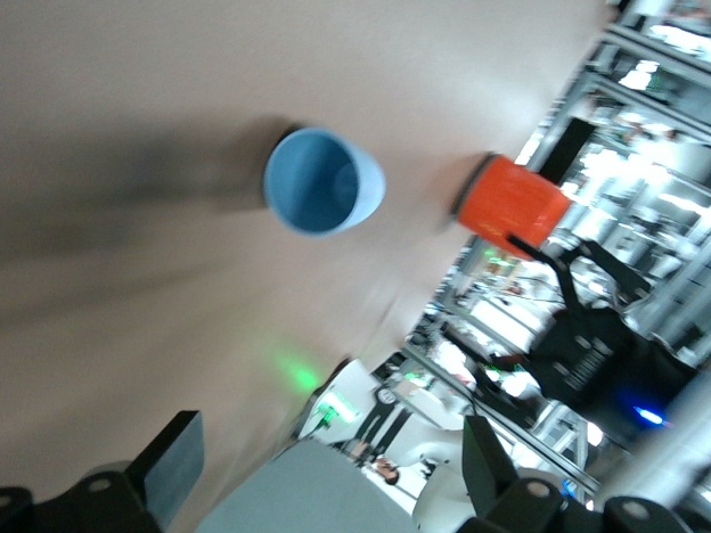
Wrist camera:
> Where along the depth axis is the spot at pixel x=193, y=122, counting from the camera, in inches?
10.0 inches
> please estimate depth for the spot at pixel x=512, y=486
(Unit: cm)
10.6 centimeters
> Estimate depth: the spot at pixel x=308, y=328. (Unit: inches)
24.7 inches
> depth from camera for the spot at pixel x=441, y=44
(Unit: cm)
46.3 centimeters
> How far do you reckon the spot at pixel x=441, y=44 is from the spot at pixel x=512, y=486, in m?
0.460 meters
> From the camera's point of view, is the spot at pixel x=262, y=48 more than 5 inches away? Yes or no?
Yes
